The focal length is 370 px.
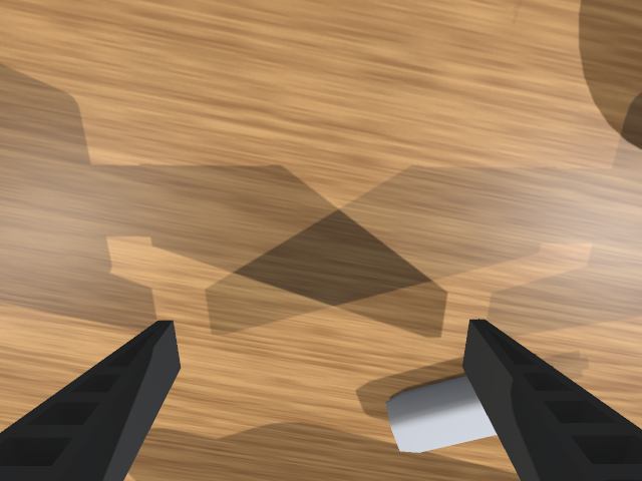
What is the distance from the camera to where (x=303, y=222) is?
0.11 meters

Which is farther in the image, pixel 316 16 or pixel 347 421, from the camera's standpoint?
pixel 347 421

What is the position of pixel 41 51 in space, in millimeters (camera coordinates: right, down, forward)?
(-71, -48, 95)

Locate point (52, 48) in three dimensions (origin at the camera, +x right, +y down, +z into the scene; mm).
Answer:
(-68, -49, 95)

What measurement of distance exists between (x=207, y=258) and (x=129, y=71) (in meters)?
0.05

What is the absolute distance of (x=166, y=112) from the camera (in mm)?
100

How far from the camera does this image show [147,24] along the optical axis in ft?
0.30

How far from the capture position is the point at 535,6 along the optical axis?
8.9 cm

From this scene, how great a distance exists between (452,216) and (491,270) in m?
0.02

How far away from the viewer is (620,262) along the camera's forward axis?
0.369ft

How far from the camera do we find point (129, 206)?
11.0 centimetres

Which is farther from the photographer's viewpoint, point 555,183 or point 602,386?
point 602,386

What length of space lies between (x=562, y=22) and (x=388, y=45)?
0.04 meters

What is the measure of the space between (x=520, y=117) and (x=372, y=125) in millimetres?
39

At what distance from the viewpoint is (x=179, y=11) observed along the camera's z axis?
9.1 cm

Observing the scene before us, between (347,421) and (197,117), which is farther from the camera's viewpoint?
(347,421)

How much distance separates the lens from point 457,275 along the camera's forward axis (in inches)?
4.53
